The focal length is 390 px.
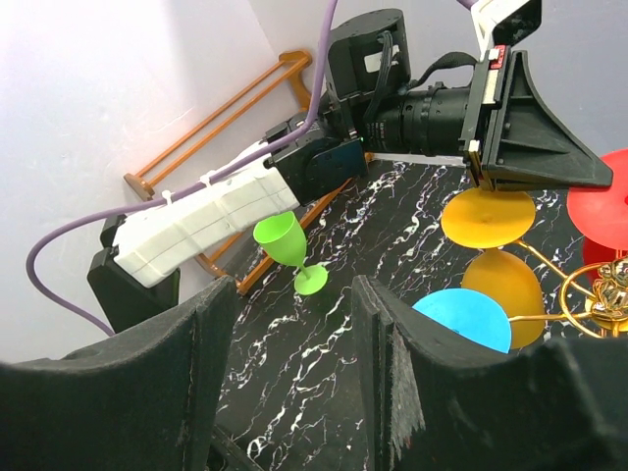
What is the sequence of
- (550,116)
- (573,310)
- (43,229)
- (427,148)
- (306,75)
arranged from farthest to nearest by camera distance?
1. (306,75)
2. (43,229)
3. (573,310)
4. (427,148)
5. (550,116)

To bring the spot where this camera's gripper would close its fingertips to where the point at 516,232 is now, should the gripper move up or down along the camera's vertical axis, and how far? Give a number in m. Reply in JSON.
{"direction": "up", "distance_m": 0.022}

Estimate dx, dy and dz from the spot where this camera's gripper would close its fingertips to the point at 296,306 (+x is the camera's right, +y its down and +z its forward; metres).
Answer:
(-0.027, 0.116, 0.615)

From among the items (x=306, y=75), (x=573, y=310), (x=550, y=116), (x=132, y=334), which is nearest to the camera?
(x=132, y=334)

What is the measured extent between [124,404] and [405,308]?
0.07 meters

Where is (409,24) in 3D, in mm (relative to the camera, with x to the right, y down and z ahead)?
(177, -401, 713)

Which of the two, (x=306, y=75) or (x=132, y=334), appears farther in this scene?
(x=306, y=75)

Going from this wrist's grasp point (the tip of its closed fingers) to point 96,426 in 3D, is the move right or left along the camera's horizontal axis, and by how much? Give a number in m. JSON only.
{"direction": "left", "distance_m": 0.024}

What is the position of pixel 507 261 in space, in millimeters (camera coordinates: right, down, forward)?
(183, 21, 364)

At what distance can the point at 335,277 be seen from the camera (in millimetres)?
777

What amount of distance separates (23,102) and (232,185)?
0.54 meters

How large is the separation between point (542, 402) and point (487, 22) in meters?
0.35

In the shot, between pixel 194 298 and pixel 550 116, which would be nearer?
pixel 194 298

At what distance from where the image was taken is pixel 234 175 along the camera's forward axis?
35.8 centimetres

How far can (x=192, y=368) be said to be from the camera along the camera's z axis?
0.10 metres

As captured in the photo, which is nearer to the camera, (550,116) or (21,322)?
(550,116)

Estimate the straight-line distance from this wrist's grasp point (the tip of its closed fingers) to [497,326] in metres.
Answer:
0.18

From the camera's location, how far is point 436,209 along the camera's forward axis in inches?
31.12

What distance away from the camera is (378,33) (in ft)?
0.96

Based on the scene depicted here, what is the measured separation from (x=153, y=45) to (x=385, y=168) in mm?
571

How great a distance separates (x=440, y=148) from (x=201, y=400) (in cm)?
29.3

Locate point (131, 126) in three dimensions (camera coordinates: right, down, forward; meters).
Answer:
(-0.366, -0.226, 0.767)

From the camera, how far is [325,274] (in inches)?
31.06

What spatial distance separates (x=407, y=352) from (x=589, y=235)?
0.25 metres

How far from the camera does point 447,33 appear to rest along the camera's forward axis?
0.68 m

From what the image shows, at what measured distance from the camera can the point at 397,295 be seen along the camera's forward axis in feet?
2.25

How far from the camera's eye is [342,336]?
26.59 inches
